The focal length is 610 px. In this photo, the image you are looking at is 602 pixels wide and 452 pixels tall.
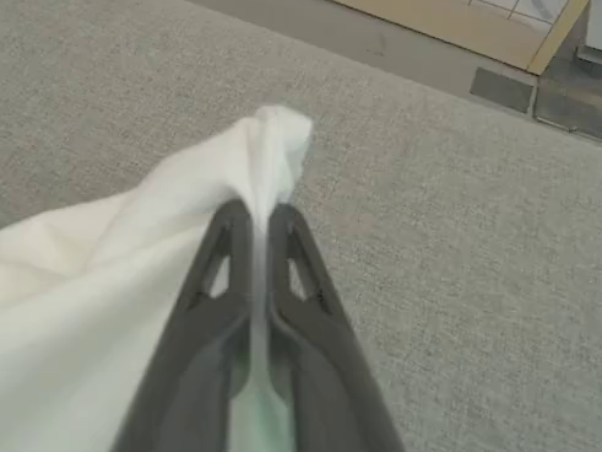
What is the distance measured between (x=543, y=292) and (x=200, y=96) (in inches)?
5.56

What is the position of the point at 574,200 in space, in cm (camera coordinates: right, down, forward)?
(10.1, -1.0, 23.8)

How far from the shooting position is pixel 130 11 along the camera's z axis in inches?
10.06

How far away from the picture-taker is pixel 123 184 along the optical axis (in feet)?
0.677

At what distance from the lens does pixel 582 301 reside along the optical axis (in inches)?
8.41

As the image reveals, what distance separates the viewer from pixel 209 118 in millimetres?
229

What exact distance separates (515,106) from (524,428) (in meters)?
0.589

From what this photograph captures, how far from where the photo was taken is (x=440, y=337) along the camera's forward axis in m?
0.198

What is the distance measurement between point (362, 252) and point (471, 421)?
5.9 centimetres

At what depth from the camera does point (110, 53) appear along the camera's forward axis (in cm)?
23.9

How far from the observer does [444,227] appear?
22.0 centimetres

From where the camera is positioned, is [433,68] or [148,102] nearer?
[148,102]

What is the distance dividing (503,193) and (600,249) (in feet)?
0.121

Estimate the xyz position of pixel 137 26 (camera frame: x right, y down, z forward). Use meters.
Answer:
(-0.071, -0.086, 0.251)

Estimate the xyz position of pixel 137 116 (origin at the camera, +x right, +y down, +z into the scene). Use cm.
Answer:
(-6.2, -4.2, 22.4)

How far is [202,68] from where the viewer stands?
243mm

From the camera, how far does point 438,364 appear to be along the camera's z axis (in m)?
0.193

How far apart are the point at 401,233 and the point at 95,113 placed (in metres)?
0.121

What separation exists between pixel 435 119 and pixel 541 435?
0.120 metres

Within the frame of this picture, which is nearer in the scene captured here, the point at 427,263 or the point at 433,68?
the point at 427,263
